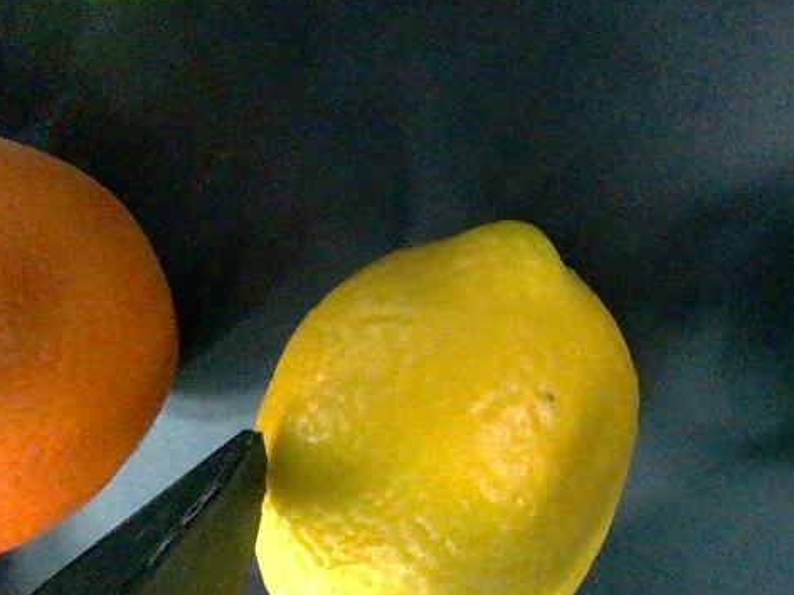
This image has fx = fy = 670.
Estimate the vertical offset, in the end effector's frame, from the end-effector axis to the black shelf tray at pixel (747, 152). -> It's 3.1 cm up.
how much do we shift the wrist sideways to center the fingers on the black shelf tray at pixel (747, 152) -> That's 4.4 cm right.
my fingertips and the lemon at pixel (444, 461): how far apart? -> It's 1.5 cm.
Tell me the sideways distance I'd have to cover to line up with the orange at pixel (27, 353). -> 9.0 cm left.
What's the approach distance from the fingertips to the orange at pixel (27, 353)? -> The orange at pixel (27, 353) is 2.4 cm ahead.
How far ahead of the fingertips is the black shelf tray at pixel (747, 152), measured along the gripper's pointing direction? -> Still 5.2 cm.
